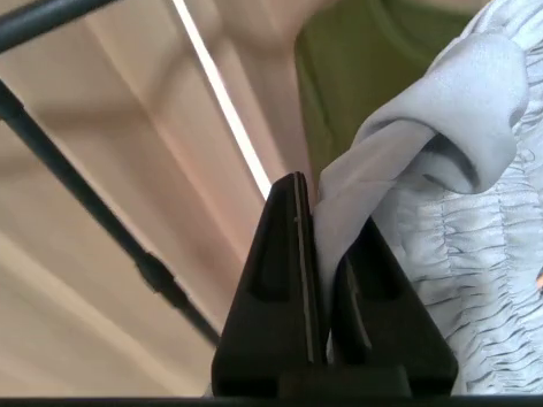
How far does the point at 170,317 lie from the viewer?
89.7cm

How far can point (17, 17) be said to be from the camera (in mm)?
295

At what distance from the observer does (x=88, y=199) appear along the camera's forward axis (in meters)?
0.403

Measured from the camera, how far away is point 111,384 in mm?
934

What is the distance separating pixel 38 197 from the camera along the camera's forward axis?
0.582 meters

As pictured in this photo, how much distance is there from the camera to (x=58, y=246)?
2.082ft

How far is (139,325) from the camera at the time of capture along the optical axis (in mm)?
826

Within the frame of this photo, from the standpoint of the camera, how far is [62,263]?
65.4 centimetres

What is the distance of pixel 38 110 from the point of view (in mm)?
472
